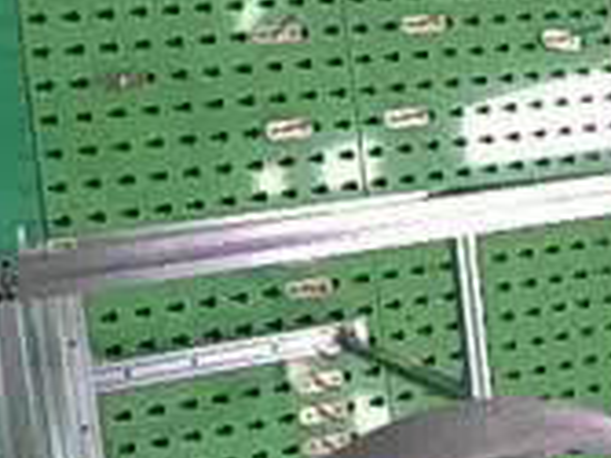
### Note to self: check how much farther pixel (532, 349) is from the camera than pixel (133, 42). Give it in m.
0.19 m

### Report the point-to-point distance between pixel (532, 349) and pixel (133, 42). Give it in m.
0.83 m

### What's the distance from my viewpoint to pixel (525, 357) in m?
1.36 m

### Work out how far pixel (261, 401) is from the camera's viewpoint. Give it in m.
1.23 m

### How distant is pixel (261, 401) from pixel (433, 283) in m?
0.34 m

